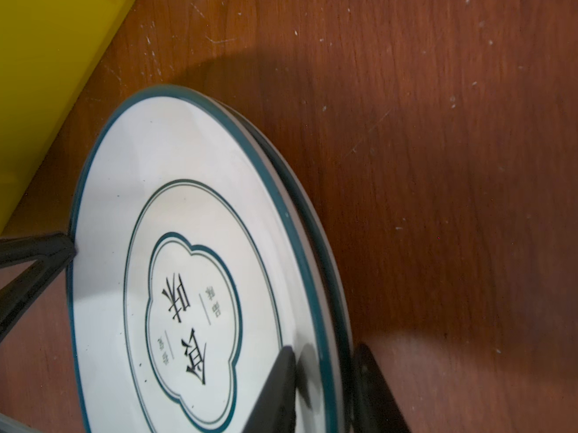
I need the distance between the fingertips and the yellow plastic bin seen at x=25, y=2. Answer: approximately 0.201 m
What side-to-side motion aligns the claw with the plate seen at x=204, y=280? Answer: left 0.057 m
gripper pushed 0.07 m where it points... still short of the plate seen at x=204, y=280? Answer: no
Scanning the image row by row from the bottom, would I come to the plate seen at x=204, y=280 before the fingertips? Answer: no
